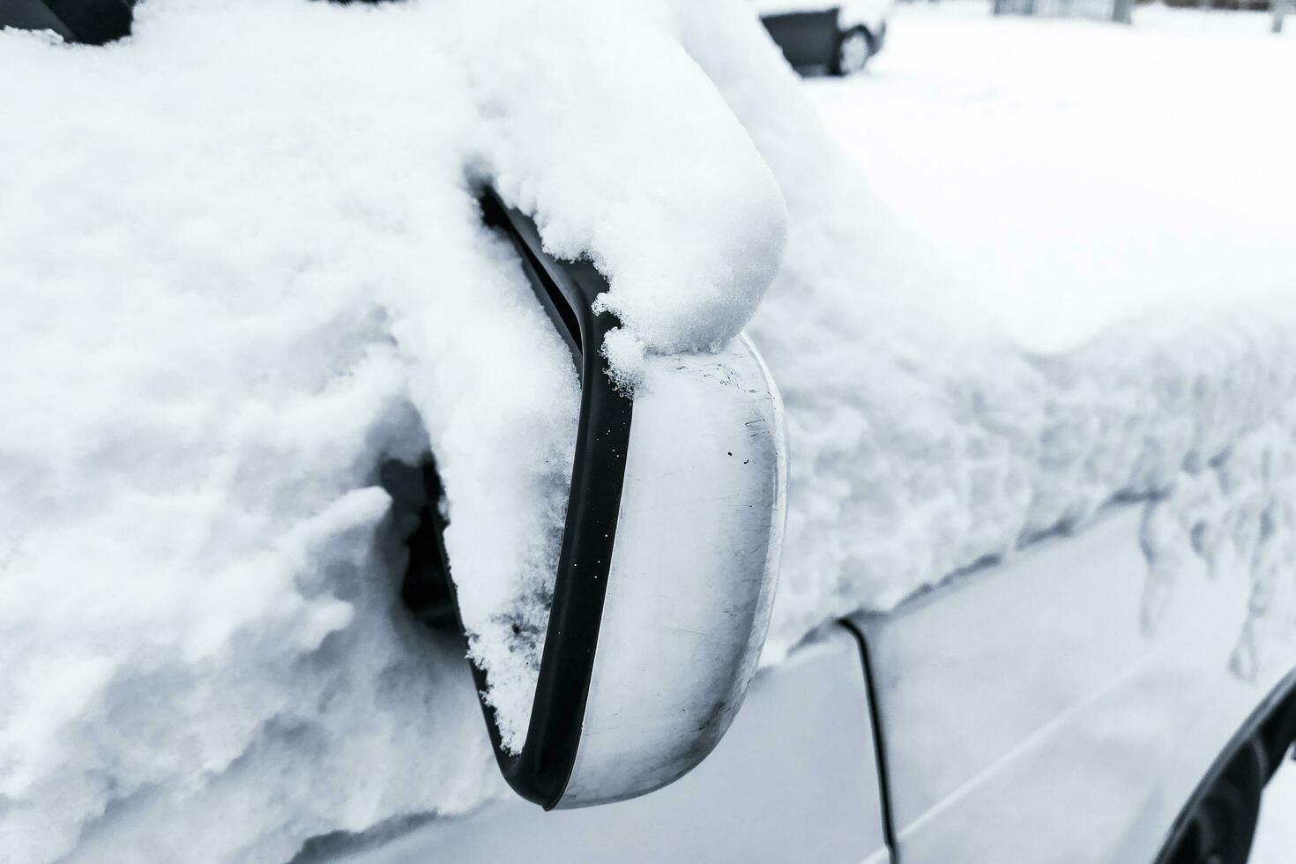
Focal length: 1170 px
(1) Estimate the true distance between the black mirror trim at (x=579, y=526) and the silver mirror housing at (x=636, y=557).
Solution: Approximately 20 mm.
